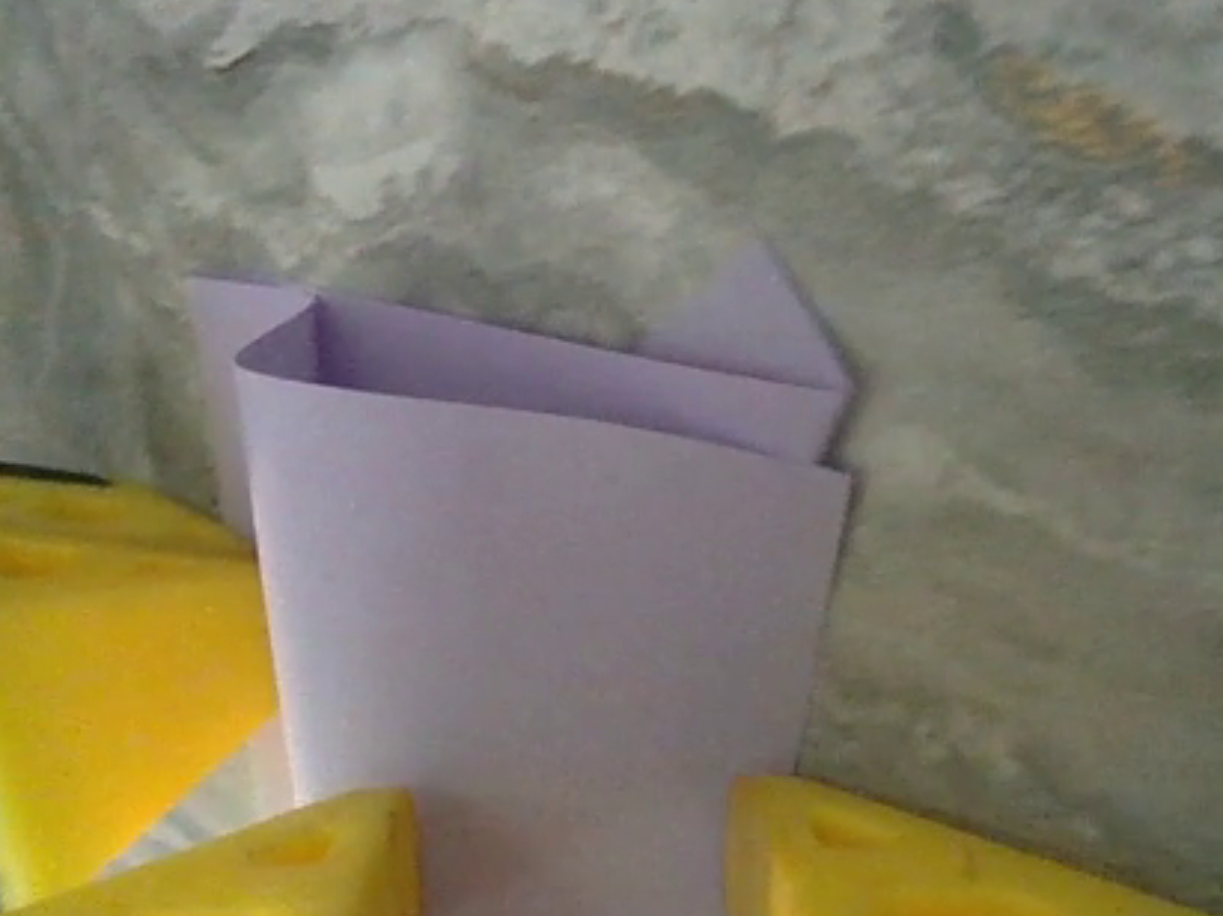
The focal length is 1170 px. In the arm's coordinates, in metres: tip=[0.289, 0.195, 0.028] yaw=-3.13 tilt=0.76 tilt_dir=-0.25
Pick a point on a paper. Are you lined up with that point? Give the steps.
Paper: pixel (546, 557)
Going straight down, the gripper lands at: (602, 816)
Error right in the image ~ -0.005 m
Error up in the image ~ 0.023 m
Image right, in the arm's axes = (cos(yaw), sin(yaw)) = (cos(-3.13), sin(-3.13)) = (-1.000, -0.012)
Image up, in the arm's axes = (-sin(yaw), cos(yaw)) = (0.012, -1.000)
Move = error right * image right + error up * image up = -0.005 * (-1.000, -0.012) + 0.023 * (0.012, -1.000) = (0.005, -0.023) m
Goal = tip + move = (0.289, 0.195) + (0.005, -0.023) = (0.294, 0.172) m
Length of the move = sqrt(0.005**2 + (-0.023)**2) = 0.024 m
Lined up (within 0.02 m)? 0.024 >= 0.02, so no
